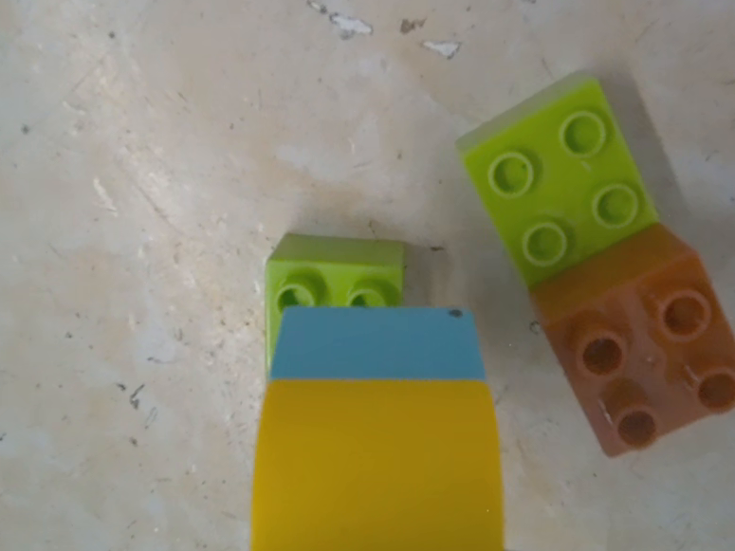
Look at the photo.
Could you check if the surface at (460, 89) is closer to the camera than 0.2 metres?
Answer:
Yes.
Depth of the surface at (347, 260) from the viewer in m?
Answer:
0.148 metres.
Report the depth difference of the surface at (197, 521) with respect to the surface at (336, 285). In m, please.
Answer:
0.049 metres.
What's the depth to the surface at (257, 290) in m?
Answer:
0.170 metres.
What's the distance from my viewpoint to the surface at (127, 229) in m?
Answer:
0.167 metres.
